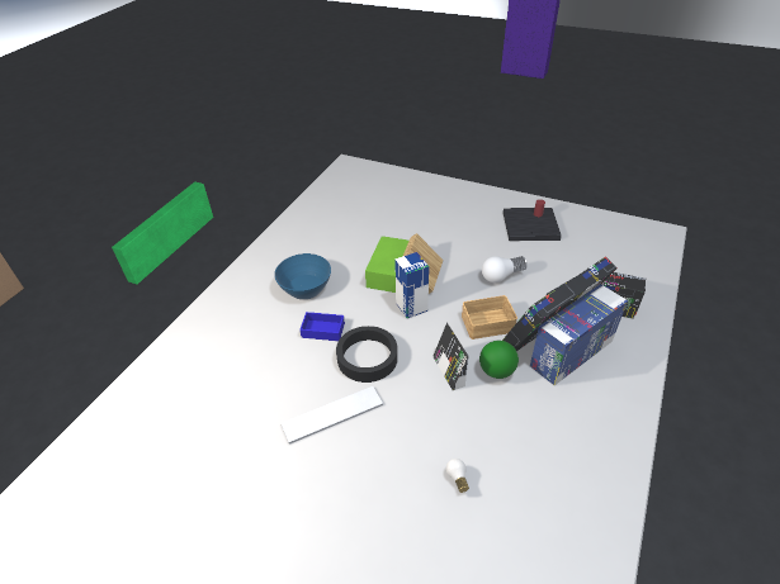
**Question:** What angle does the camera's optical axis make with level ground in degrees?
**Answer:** 43 degrees

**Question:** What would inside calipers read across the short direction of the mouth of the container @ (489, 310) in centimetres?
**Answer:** 5 centimeters

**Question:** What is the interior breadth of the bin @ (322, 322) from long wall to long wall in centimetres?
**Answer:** 4 centimeters

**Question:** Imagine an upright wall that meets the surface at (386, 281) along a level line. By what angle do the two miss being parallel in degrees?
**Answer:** 1 degree

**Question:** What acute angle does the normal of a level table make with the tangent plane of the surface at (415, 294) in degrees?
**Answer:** 0 degrees

